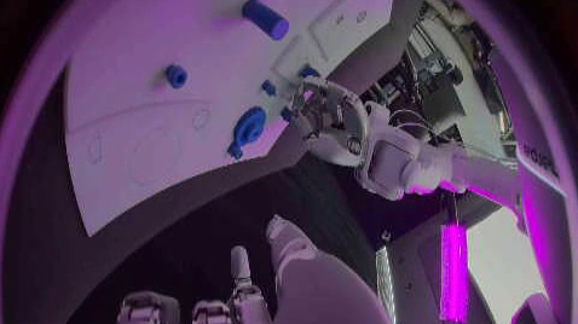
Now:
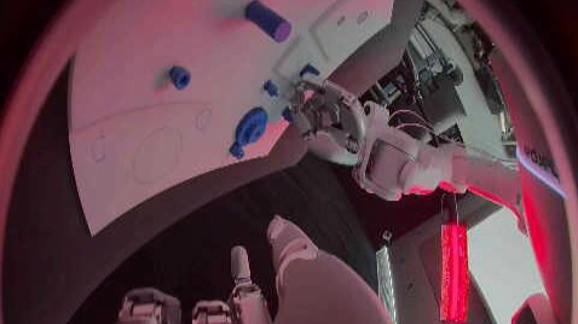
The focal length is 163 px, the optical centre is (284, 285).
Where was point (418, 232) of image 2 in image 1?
[418, 233]
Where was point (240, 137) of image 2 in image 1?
[238, 137]
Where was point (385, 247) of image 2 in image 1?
[384, 247]
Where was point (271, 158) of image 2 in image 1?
[270, 159]
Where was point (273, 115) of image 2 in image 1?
[272, 115]
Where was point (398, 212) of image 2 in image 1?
[398, 212]
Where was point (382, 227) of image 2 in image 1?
[381, 228]
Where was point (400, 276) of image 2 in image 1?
[400, 276]
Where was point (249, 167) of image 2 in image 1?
[248, 167]
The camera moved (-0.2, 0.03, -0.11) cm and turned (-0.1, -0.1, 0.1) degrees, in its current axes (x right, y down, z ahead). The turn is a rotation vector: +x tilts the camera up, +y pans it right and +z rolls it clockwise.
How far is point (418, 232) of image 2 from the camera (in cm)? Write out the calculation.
Match in image 1: (418, 233)
Lens distortion: too large to triangulate
Estimated depth ≈ 209.7 cm
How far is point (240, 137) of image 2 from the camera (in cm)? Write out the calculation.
Match in image 1: (238, 137)
Lens distortion: too large to triangulate
Estimated depth ≈ 20.9 cm
